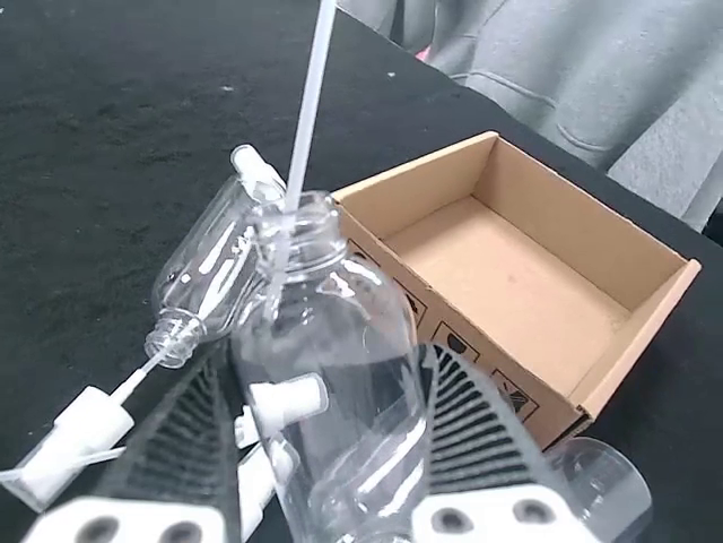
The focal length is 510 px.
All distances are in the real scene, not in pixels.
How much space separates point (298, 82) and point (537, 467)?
43.0cm

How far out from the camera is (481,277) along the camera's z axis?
1.076 feet

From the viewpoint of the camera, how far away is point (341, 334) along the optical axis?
0.361 feet

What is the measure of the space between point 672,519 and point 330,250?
0.778 ft

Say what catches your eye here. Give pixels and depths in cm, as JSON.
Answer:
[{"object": "tilted bottle", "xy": [322, 299], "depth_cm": 11.0}]

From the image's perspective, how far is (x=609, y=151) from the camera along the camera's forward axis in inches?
24.01

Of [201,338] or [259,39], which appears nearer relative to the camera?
[201,338]

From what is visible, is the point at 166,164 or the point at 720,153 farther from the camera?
the point at 720,153

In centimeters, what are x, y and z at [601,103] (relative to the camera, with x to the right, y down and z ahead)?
(28.3, -18.7, 59.1)

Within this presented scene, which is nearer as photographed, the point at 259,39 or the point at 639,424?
the point at 639,424

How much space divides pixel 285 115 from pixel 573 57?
384 mm

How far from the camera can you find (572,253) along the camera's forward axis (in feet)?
1.155

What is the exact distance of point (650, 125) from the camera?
56.9cm

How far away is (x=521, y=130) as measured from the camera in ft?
1.597

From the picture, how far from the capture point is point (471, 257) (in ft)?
1.115

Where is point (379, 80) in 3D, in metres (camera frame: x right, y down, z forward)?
(0.023, -0.179, 0.495)

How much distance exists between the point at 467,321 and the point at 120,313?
0.549ft

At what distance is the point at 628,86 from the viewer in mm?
565
